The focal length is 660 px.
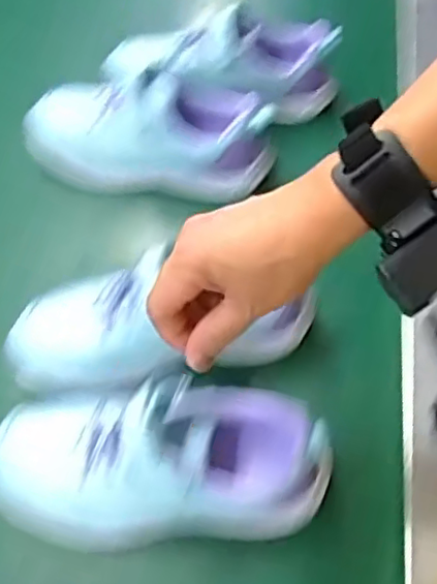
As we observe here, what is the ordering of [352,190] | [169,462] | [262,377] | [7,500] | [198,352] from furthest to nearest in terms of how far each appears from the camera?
[262,377], [7,500], [169,462], [198,352], [352,190]

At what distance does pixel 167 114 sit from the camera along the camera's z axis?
625mm

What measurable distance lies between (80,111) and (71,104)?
0.013 m

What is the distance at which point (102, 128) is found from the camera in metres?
0.649

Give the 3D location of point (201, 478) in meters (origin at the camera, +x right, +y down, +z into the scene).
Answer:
(-0.010, 0.124, 0.444)

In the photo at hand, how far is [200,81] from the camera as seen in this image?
643 millimetres

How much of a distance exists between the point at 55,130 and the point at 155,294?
36.5 cm

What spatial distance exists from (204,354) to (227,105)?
355 millimetres

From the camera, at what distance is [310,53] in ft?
2.205

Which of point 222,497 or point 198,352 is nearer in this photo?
point 198,352

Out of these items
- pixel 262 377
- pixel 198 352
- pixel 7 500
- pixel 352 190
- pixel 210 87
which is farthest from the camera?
pixel 210 87

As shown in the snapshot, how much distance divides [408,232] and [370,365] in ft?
0.884

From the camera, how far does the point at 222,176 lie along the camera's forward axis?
649 millimetres

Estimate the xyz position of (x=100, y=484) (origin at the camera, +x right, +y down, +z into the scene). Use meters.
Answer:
(-0.079, 0.131, 0.459)

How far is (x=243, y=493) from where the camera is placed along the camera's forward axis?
0.449 metres

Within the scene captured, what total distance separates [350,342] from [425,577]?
0.315 metres

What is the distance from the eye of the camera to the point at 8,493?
1.589ft

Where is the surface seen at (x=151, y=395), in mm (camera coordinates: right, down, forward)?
(-43, 68, 443)

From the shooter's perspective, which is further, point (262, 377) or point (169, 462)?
point (262, 377)

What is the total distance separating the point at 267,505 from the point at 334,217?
23.3 cm

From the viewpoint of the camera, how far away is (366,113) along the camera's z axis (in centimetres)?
33.5

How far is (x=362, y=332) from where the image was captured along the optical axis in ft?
1.863
